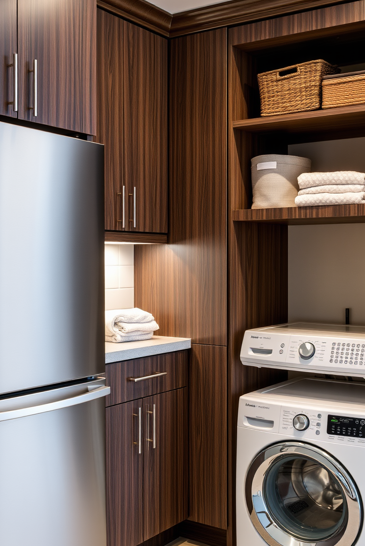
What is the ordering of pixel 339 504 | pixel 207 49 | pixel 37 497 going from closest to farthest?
1. pixel 37 497
2. pixel 339 504
3. pixel 207 49

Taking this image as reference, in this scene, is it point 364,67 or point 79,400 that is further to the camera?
point 364,67

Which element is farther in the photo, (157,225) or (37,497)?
(157,225)

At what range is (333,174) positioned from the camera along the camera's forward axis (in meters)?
2.56

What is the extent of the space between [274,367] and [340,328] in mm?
426

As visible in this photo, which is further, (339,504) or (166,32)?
(166,32)

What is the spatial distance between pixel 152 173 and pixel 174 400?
1.05m

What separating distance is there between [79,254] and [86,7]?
0.93 metres

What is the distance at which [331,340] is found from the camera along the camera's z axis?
8.25 ft

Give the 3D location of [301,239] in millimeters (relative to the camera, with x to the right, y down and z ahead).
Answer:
(601, -167, 3222)

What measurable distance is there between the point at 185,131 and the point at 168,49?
0.41 meters

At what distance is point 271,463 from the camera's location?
2487 millimetres

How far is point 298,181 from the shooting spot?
2.64 metres

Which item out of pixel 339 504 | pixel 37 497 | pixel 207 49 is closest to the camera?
pixel 37 497

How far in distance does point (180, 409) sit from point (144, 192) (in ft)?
3.32

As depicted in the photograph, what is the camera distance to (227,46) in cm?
284

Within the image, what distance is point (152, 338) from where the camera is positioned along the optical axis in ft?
9.84

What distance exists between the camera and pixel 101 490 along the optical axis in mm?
2281

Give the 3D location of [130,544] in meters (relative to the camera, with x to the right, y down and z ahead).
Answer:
(-0.22, 1.14, 2.60)

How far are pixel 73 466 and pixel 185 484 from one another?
3.03ft

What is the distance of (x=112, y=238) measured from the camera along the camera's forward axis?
8.87 feet

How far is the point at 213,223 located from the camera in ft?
9.43

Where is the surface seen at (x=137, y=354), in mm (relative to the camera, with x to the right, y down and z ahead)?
(-188, 341, 2608)
